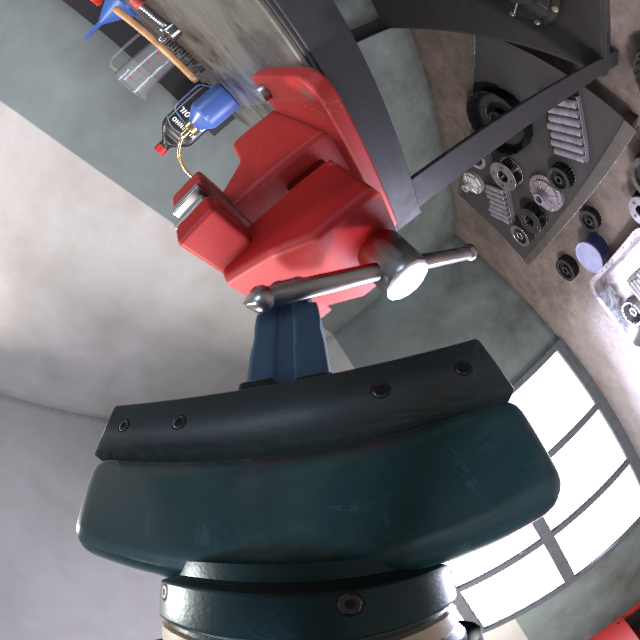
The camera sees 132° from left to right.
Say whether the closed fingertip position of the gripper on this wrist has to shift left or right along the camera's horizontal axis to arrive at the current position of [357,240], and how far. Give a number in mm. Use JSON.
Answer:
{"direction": "right", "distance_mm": 36}

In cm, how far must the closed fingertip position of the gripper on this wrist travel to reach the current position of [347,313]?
187.5

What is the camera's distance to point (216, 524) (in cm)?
3.9

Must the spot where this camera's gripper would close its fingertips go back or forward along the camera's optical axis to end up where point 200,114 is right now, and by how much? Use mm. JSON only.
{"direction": "forward", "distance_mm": 250}

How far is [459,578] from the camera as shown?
107.3 cm

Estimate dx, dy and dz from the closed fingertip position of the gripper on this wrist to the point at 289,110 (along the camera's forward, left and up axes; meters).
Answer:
(0.034, 0.010, 0.160)

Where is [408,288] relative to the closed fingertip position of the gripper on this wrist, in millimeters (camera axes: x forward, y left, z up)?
(-6, -64, 3)

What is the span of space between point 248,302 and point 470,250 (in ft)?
0.497

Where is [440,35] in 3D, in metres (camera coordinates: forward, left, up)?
(0.565, -0.444, 1.047)

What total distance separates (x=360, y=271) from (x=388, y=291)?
19mm

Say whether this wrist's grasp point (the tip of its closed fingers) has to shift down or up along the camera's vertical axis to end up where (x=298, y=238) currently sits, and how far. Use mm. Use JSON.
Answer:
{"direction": "up", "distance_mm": 27}

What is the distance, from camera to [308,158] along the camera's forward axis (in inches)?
6.76

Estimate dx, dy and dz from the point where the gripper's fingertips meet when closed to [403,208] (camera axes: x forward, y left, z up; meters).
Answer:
(0.119, -0.104, 0.104)

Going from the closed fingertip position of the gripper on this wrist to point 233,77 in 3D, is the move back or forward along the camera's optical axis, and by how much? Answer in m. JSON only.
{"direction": "forward", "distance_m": 0.121}

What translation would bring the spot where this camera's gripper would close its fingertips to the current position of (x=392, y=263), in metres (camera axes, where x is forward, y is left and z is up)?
(-0.020, -0.051, 0.014)

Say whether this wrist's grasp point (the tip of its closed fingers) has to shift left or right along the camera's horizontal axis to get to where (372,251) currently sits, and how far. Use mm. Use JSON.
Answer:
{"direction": "right", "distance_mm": 43}

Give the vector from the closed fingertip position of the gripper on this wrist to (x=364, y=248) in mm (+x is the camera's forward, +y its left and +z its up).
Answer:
(-7, -39, 24)

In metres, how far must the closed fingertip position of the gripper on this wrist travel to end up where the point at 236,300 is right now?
1.314

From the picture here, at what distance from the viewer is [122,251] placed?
2.872 feet
